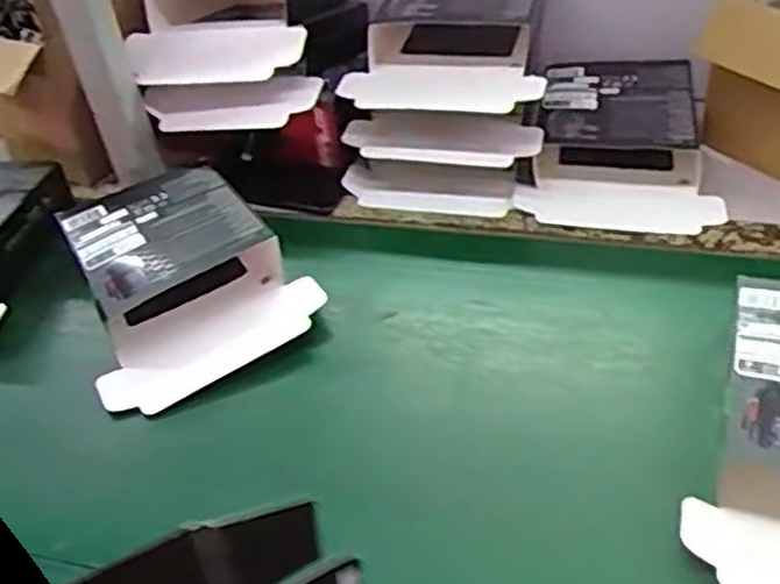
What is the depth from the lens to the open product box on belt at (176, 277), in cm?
72.8
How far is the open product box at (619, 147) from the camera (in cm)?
84.9
